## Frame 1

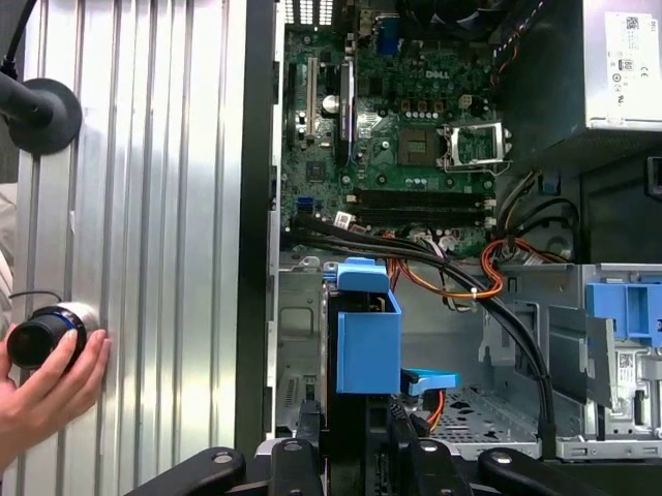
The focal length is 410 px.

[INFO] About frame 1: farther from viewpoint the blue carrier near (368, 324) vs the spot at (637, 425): The spot at (637, 425)
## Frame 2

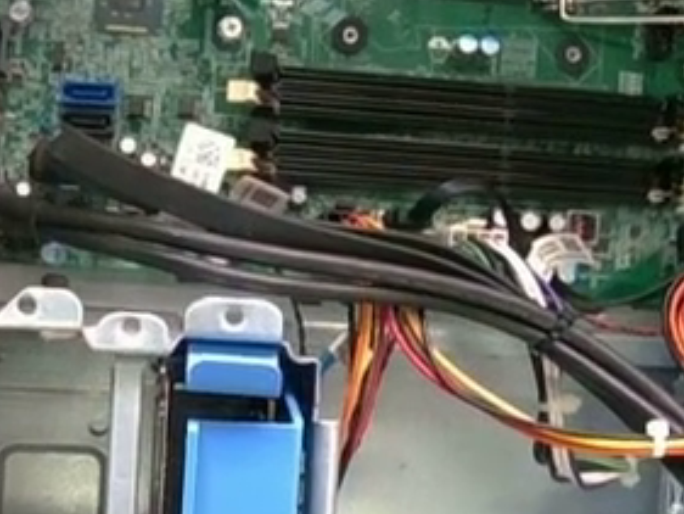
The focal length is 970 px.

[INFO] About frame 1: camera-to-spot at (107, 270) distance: 441mm
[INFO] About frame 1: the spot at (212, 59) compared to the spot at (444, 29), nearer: The spot at (444, 29)
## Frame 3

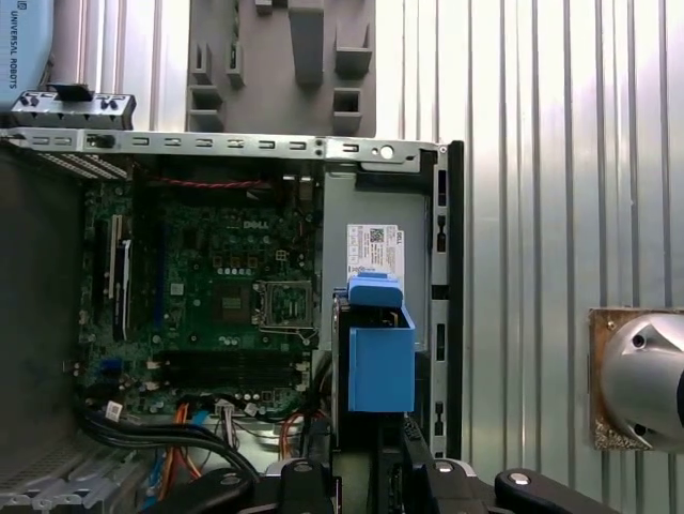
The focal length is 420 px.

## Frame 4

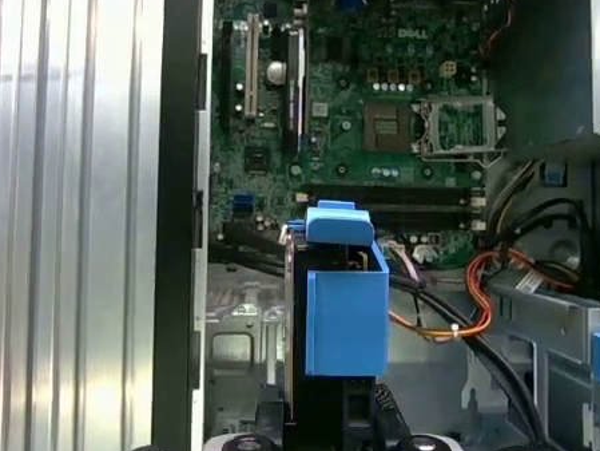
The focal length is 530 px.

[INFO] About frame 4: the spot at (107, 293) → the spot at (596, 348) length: 361mm
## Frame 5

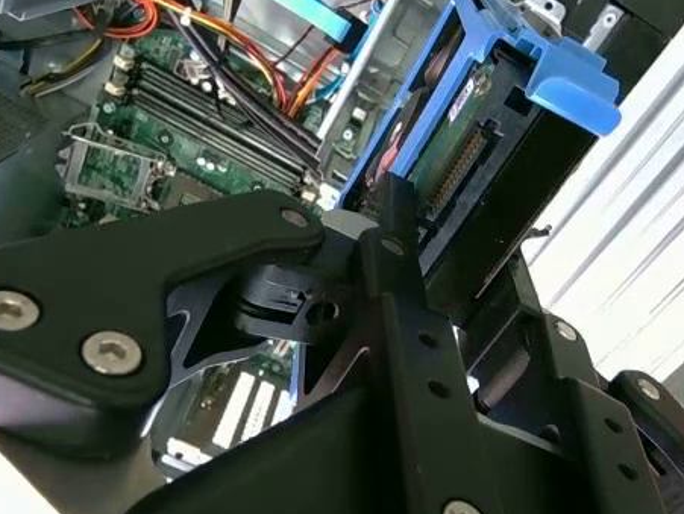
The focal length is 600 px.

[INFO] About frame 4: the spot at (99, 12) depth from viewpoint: 445mm
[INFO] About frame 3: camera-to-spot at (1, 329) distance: 316mm
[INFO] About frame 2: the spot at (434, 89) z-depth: 321mm
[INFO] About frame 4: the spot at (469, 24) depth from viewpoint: 455mm
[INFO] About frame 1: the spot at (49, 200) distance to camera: 439mm
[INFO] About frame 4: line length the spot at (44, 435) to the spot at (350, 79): 394mm
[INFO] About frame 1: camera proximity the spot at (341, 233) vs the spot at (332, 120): The spot at (341, 233)
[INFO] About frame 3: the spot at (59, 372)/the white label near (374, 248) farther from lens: The spot at (59, 372)
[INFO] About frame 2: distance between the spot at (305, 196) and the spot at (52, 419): 112mm
